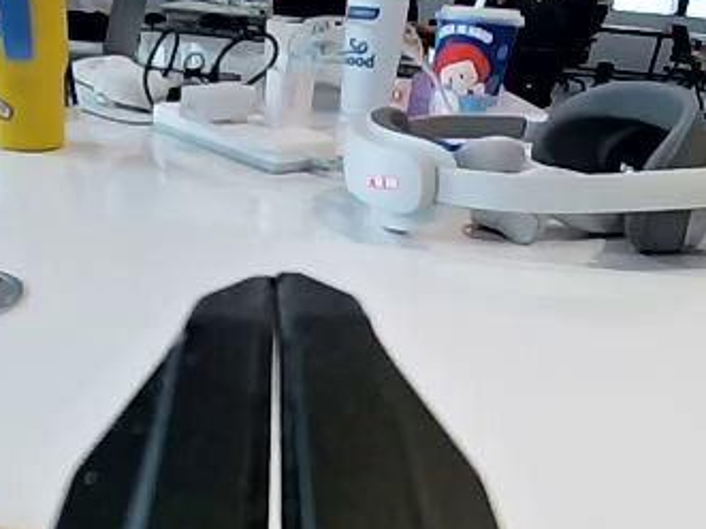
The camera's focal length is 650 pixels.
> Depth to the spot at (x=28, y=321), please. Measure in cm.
That's 28.7 cm.
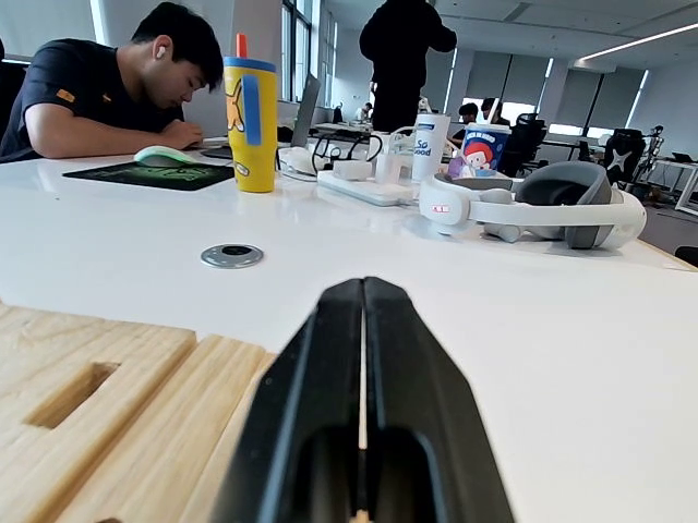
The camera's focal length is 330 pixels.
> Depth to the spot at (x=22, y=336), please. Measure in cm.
That's 16.0 cm.
